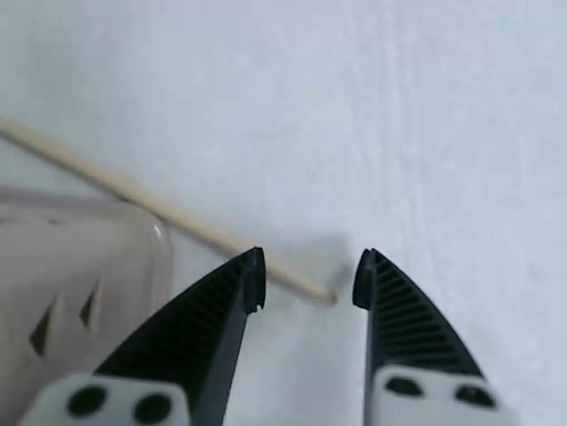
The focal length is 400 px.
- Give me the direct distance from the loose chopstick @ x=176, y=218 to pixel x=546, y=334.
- 15.3 cm
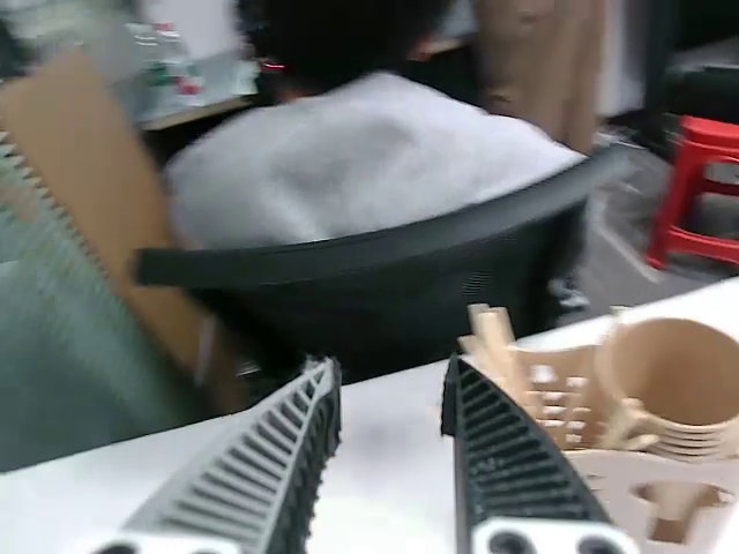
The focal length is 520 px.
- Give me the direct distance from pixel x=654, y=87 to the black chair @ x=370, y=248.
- 220.6 cm
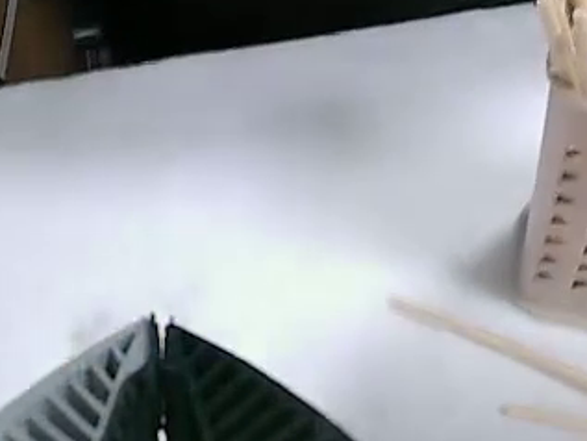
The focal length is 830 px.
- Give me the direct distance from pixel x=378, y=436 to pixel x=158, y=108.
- 25.0 cm
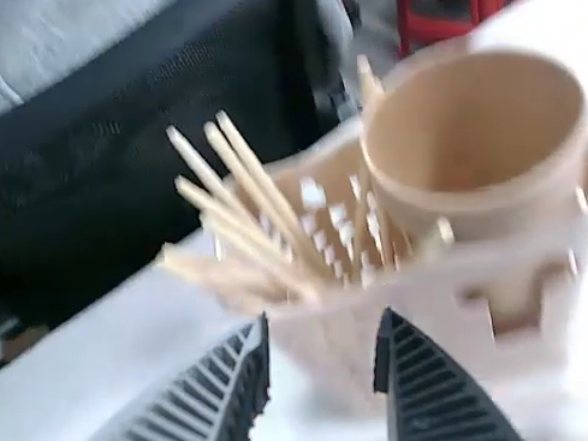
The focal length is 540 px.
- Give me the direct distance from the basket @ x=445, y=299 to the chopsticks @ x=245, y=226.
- 8.9 cm
